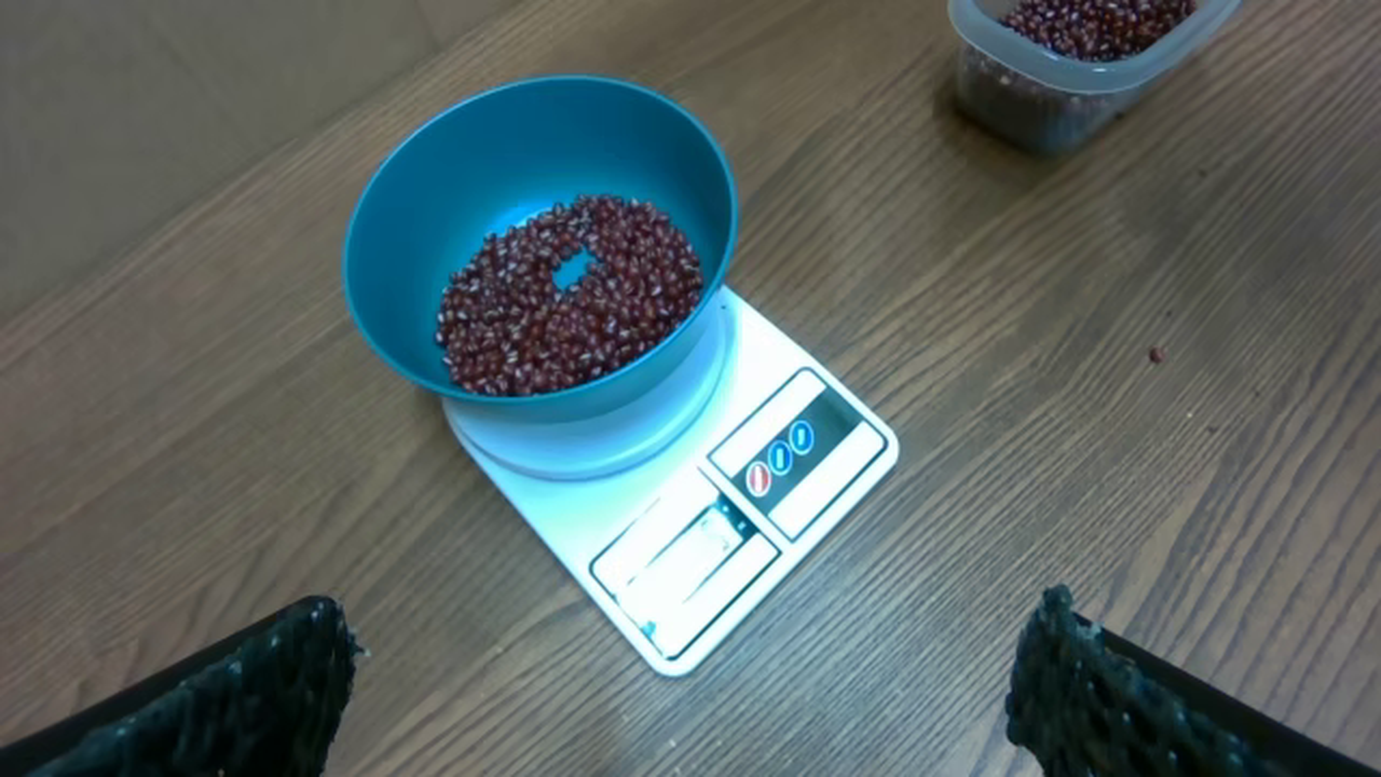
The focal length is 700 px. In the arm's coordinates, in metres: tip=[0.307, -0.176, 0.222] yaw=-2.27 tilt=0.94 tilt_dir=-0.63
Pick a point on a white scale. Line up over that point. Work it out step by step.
White scale: at (650, 570)
Spot straight below the gripper: (740, 719)
Gap right in the image: about -0.038 m
Gap up in the image: about 0.059 m
Image right, in the arm's axes = (cos(yaw), sin(yaw)) = (cos(-2.27), sin(-2.27)) = (-0.644, -0.765)
Image up, in the arm's axes = (-sin(yaw), cos(yaw)) = (0.765, -0.644)
Move = gap right * image right + gap up * image up = -0.038 * (-0.644, -0.765) + 0.059 * (0.765, -0.644) = (0.070, -0.009) m
Goal = tip + move = (0.307, -0.176) + (0.070, -0.009) = (0.377, -0.185) m
Length of the move = sqrt(0.070^2 + (-0.009)^2) = 0.071 m
Already lined up (within 0.02 m)? 0.071 >= 0.02, so no
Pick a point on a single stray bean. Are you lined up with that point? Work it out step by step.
Single stray bean: at (1155, 357)
Spot straight below the gripper: (740, 719)
Gap right in the image: about 0.214 m
Gap up in the image: about 0.165 m
Image right, in the arm's axes = (cos(yaw), sin(yaw)) = (cos(-2.27), sin(-2.27)) = (-0.644, -0.765)
Image up, in the arm's axes = (-sin(yaw), cos(yaw)) = (0.765, -0.644)
Move = gap right * image right + gap up * image up = 0.214 * (-0.644, -0.765) + 0.165 * (0.765, -0.644) = (-0.012, -0.270) m
Goal = tip + move = (0.307, -0.176) + (-0.012, -0.270) = (0.295, -0.446) m
Length of the move = sqrt((-0.012)^2 + (-0.270)^2) = 0.270 m
Lined up (within 0.02 m)? 0.270 >= 0.02, so no
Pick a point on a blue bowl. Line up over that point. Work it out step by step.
Blue bowl: at (413, 216)
Spot straight below the gripper: (740, 719)
Gap right in the image: about -0.146 m
Gap up in the image: about 0.211 m
Image right, in the arm's axes = (cos(yaw), sin(yaw)) = (cos(-2.27), sin(-2.27)) = (-0.644, -0.765)
Image up, in the arm's axes = (-sin(yaw), cos(yaw)) = (0.765, -0.644)
Move = gap right * image right + gap up * image up = -0.146 * (-0.644, -0.765) + 0.211 * (0.765, -0.644) = (0.255, -0.024) m
Goal = tip + move = (0.307, -0.176) + (0.255, -0.024) = (0.562, -0.200) m
Length of the move = sqrt(0.255^2 + (-0.024)^2) = 0.256 m
Already lined up (within 0.02 m)? 0.256 >= 0.02, so no
